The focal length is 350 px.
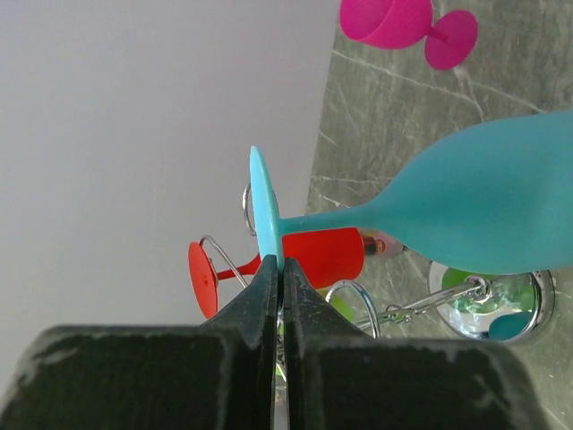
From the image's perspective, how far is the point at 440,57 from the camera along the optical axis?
48.1cm

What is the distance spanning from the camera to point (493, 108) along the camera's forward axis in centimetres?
42.8

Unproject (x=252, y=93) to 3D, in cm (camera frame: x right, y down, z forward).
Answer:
(-5.6, -21.4, 60.5)

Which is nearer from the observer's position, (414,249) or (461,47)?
(414,249)

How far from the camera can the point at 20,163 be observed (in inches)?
18.05

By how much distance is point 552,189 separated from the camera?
0.14 m

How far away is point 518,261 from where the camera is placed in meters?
0.16

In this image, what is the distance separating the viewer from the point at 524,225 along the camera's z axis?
0.488ft

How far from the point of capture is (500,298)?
41.2 cm

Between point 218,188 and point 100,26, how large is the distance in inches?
11.41

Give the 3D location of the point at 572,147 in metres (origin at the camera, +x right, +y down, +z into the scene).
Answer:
(0.121, -0.030, 0.147)

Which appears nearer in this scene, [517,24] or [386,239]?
[517,24]

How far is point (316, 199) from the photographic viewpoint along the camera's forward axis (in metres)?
0.71

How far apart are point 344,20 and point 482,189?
34.0 centimetres

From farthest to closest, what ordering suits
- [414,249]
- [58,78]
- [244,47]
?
[244,47] > [58,78] > [414,249]

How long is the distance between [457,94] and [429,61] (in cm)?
7.0

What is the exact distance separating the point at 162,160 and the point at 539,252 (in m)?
0.52
